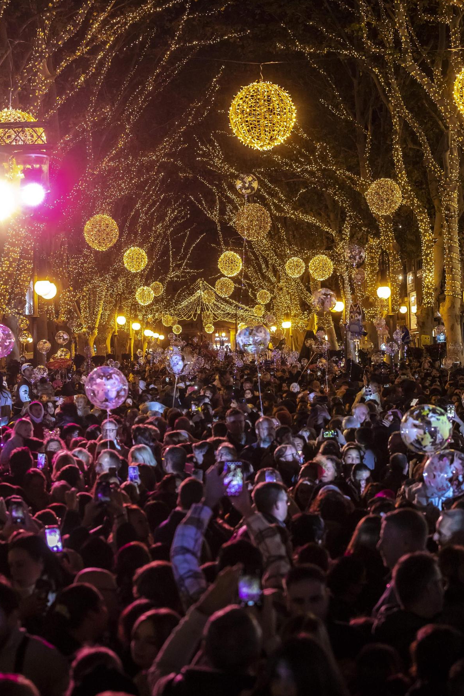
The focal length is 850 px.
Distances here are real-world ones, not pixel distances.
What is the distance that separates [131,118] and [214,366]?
11.8 m

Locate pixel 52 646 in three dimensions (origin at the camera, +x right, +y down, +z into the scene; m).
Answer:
(-0.75, 1.26, 3.57)

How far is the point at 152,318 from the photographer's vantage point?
238 feet

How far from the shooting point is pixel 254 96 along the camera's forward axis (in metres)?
14.5

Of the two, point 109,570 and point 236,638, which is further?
point 109,570

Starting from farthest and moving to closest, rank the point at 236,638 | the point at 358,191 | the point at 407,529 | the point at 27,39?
1. the point at 358,191
2. the point at 27,39
3. the point at 407,529
4. the point at 236,638

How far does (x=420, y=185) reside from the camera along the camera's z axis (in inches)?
1193

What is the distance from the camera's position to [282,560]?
4450 millimetres

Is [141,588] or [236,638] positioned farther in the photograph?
[141,588]

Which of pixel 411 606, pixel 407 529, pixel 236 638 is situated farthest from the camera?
pixel 407 529

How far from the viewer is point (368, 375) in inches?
828

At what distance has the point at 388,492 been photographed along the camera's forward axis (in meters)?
6.87

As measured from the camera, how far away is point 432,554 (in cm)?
497

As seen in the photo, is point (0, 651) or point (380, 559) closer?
point (0, 651)

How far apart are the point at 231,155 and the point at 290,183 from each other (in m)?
4.14

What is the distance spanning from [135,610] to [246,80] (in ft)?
82.3

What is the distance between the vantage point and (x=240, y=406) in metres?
13.0

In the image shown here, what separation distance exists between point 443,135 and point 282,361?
13.1 meters

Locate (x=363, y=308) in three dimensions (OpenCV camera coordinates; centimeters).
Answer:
(501, -150, 3219)

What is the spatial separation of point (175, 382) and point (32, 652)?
12.2 meters

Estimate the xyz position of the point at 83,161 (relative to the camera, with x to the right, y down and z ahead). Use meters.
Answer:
(-4.90, -6.14, 27.79)

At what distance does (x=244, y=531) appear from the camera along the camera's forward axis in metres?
5.00

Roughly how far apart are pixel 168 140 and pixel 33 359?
9477 millimetres
